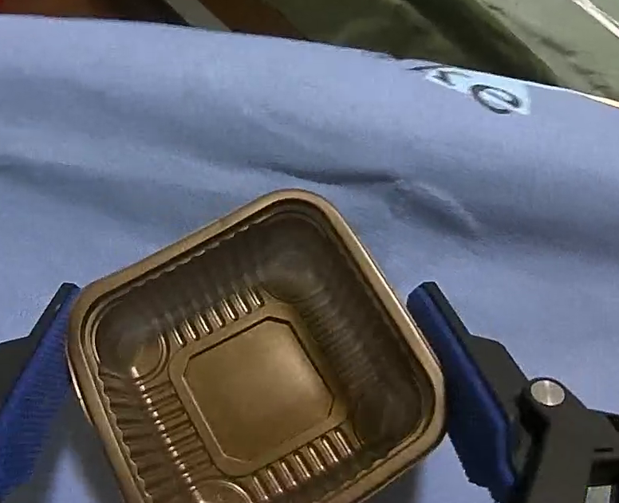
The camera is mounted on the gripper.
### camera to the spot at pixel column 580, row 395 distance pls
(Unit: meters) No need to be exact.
About 0.13 meters.

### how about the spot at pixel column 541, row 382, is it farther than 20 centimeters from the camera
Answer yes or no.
No.

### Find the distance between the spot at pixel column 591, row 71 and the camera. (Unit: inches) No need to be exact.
I'd say 18 inches.

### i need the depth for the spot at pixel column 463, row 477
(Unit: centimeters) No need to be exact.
I'd estimate 12 centimeters.

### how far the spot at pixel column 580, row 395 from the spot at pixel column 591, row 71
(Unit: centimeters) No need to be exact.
Just about 46 centimeters.

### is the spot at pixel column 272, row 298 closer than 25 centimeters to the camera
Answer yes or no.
Yes.

